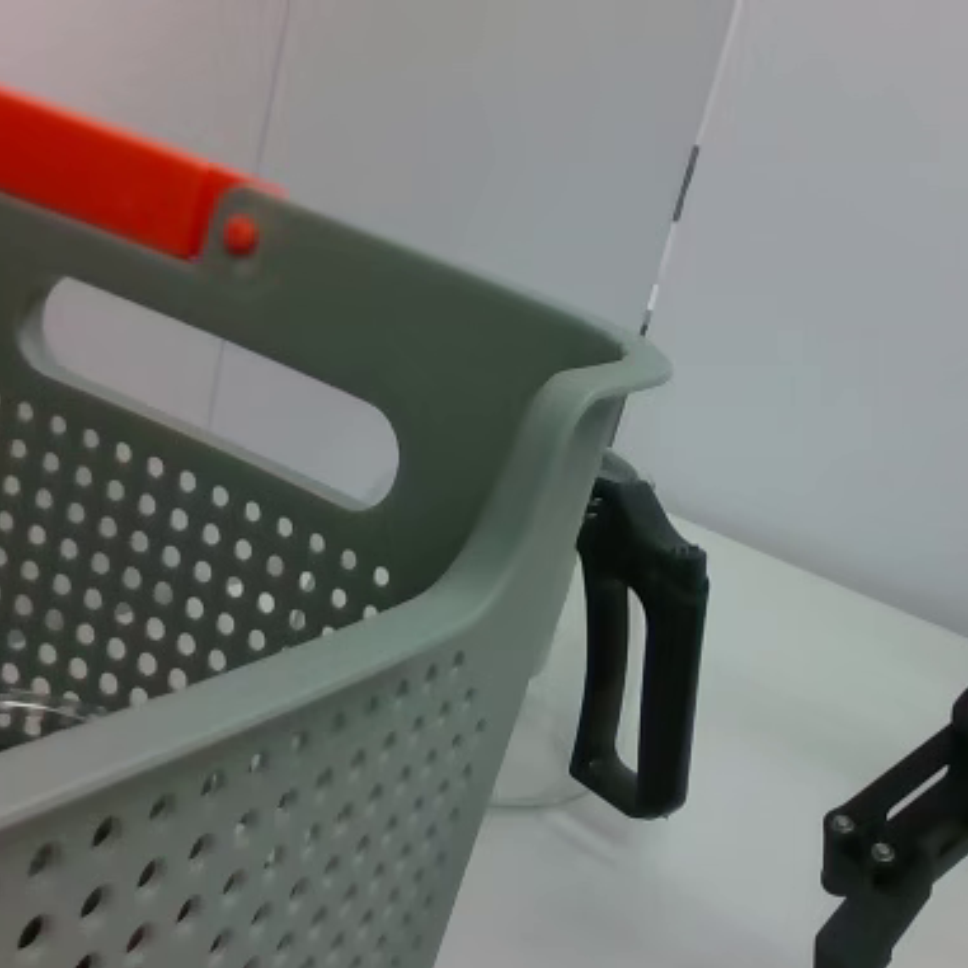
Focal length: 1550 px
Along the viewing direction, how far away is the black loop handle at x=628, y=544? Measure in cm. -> 49 centimetres
